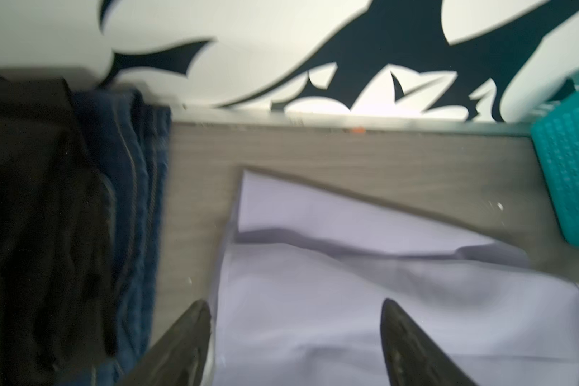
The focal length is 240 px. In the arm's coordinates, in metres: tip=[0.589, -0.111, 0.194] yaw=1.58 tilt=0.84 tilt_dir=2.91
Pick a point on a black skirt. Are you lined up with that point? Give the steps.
Black skirt: pixel (13, 214)
Going straight down, the gripper lands at: (249, 288)
Offset right in the picture: about -0.153 m
Offset up in the picture: about 0.046 m
Picture right, in the arm's axes = (cos(yaw), sin(yaw)) = (cos(1.58), sin(1.58)) = (-0.009, 1.000)
Picture up, in the arm's axes = (-sin(yaw), cos(yaw)) = (-1.000, -0.009)
Move = offset right * picture right + offset up * picture up = -0.153 * (-0.009, 1.000) + 0.046 * (-1.000, -0.009) = (-0.045, -0.153) m
New position = tip + move = (0.589, -0.111) + (-0.045, -0.153) = (0.544, -0.264) m
Length of the move = sqrt((-0.045)^2 + (-0.153)^2) = 0.159 m
Lined up (within 0.02 m)? 0.159 >= 0.02, so no
